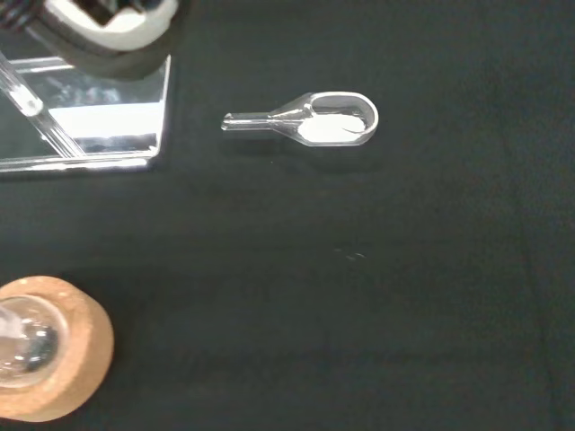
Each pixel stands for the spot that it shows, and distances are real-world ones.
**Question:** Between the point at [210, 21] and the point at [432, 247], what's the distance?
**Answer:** roughly 24.8 cm

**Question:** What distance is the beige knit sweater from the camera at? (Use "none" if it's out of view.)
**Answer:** none

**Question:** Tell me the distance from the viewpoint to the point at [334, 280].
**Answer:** roughly 33.2 cm

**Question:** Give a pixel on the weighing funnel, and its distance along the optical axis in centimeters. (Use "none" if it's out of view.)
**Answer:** [315, 122], 36.3 cm

